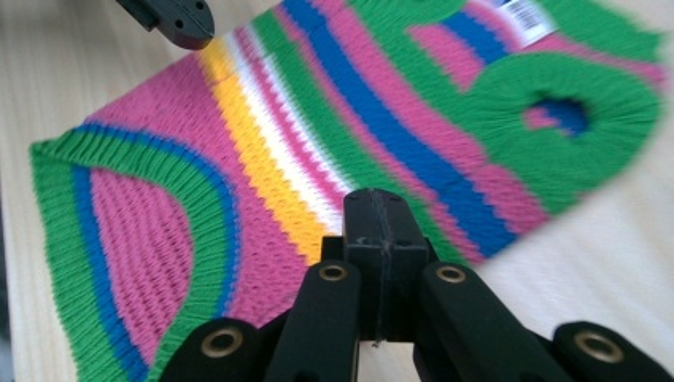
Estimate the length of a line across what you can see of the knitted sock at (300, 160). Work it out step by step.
Actual span ≈ 29.2 cm
Edges: (47, 252), (651, 35)
Apparent span = √((651 − 47)² + (252 − 35)²) = 642 px
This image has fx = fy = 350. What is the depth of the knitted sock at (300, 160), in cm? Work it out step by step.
Distance = focal length × actual span / apparent span = 350 × 29.2 / 642 = 15.9 cm
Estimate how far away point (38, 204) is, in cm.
17.5
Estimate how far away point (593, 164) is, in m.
0.135
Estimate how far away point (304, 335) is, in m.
0.054
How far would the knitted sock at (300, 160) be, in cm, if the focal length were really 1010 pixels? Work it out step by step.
Distance = focal length × actual span / apparent span = 1010 × 29.2 / 642 = 45.9 cm
